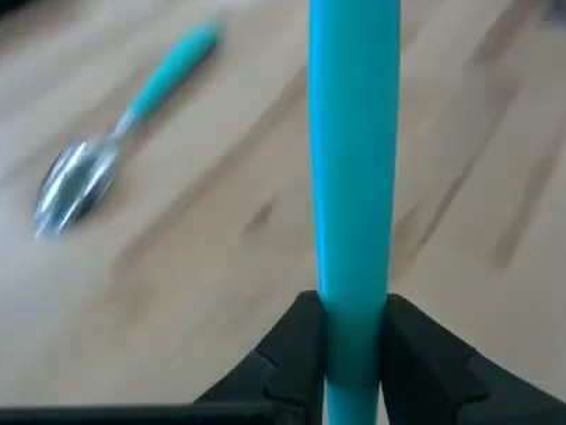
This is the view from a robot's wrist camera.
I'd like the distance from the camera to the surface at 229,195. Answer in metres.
Around 0.264 metres.

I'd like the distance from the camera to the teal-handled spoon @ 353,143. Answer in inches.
Roughly 3.2 inches from the viewpoint.

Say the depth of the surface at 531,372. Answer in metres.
Looks like 0.200 metres.

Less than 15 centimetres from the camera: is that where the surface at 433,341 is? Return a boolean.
True

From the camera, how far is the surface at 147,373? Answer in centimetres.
Its depth is about 20.6 centimetres.

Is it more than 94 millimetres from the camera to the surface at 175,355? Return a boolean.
True

